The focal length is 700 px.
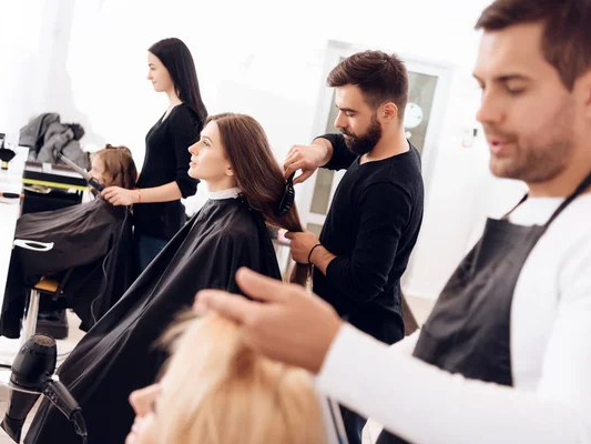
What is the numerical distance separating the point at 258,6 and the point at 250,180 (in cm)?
421

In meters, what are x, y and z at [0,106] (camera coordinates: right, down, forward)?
(-2.32, -0.91, 5.50)

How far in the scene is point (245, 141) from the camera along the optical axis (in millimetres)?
2327

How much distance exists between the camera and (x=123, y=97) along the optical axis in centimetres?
621

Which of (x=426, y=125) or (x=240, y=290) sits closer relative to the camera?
(x=240, y=290)

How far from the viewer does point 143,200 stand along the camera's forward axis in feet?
9.96

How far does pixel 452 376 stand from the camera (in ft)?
2.24

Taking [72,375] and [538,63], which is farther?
[72,375]

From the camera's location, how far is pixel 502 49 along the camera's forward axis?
84cm

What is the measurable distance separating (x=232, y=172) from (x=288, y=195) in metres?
0.22

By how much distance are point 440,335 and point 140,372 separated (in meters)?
1.22

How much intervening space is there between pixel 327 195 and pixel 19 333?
396 centimetres

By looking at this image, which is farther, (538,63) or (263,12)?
(263,12)

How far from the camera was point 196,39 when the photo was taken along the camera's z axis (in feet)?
20.1

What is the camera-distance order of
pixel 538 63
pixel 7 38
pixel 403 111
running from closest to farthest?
pixel 538 63 < pixel 403 111 < pixel 7 38

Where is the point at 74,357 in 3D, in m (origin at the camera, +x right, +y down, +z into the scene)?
(-0.66, 0.41, 2.09)

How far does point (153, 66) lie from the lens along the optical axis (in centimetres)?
311

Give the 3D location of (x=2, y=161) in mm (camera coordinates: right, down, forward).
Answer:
(-1787, -369, 4263)

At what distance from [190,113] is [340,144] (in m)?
1.00

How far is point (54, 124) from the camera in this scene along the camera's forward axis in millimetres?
5862

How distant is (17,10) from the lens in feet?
17.9

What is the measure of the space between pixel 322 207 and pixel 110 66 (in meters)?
2.32

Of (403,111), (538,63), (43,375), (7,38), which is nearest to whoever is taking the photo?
(538,63)
